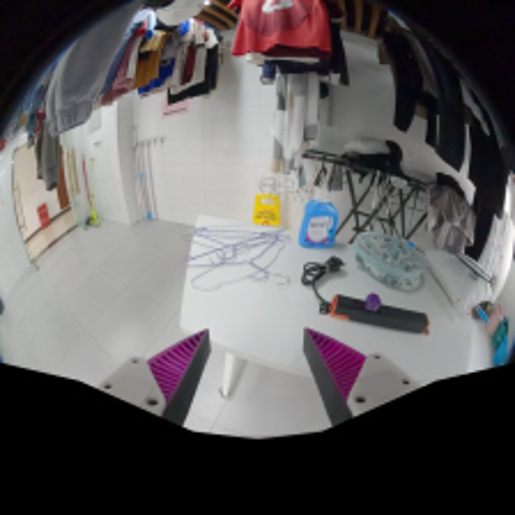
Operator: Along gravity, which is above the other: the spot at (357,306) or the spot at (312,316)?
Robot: the spot at (357,306)
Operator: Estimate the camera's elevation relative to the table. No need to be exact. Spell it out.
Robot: fifteen inches
